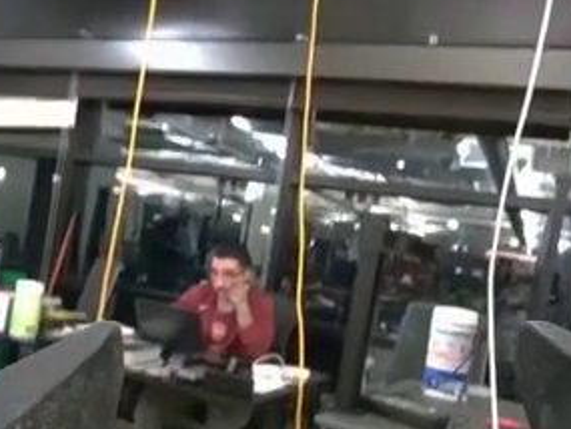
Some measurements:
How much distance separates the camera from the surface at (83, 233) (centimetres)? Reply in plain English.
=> The z-distance from the camera to the surface at (83, 233) is 451 cm.
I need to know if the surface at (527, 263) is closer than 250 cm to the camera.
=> No.
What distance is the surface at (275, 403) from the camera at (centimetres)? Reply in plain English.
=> The surface at (275, 403) has a depth from the camera of 233 cm.
